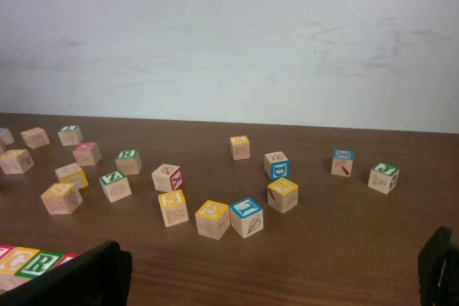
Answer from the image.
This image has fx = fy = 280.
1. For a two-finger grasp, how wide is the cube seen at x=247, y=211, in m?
0.040 meters
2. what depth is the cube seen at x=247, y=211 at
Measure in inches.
13.1 inches
